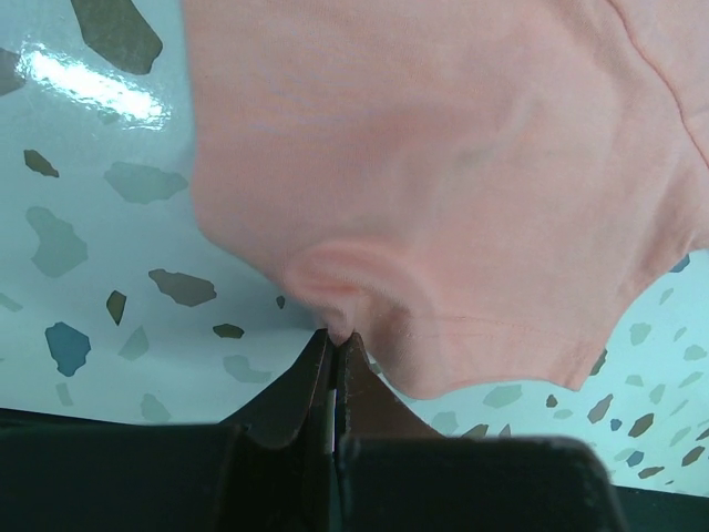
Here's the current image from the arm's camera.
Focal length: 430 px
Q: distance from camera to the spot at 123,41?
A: about 10.4 centimetres
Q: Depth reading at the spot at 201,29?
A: about 10.6 centimetres
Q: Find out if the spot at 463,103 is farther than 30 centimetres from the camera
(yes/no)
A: no
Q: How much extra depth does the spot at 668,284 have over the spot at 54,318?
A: about 5.7 centimetres
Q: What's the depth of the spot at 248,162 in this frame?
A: about 12.4 centimetres
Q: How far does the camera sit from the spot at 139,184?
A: about 12.0 centimetres
